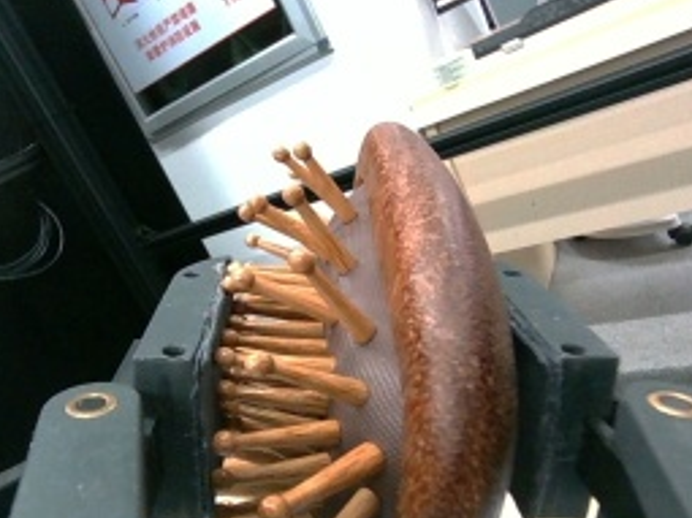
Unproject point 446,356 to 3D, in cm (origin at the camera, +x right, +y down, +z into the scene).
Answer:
(1.2, 1.2, 7.2)

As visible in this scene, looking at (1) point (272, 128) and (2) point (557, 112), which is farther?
(1) point (272, 128)

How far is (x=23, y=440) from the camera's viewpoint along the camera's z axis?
1.31m

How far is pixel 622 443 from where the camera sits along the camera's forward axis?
74 millimetres

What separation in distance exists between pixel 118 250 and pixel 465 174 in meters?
0.87

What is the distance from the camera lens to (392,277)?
0.271 feet

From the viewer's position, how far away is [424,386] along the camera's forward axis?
7.1 centimetres

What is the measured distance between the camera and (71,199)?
55.93 inches

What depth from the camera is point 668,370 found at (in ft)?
4.41

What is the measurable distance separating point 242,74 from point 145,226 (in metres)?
0.46

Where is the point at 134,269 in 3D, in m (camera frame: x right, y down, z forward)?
(-0.540, 0.028, 1.463)

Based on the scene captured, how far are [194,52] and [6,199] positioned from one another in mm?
576

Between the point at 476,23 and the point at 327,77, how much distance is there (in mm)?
766

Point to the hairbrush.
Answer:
[400, 391]

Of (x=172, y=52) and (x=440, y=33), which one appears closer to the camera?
(x=172, y=52)

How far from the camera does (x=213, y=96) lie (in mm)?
1466

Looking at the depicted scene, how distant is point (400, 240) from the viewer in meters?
0.08

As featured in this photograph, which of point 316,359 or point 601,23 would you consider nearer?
point 316,359
